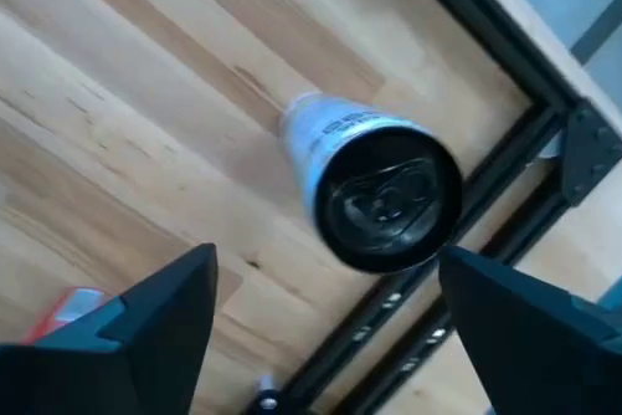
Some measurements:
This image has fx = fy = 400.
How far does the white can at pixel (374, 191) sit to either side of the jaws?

1.5 cm to the right.

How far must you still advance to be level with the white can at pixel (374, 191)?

3.6 cm.

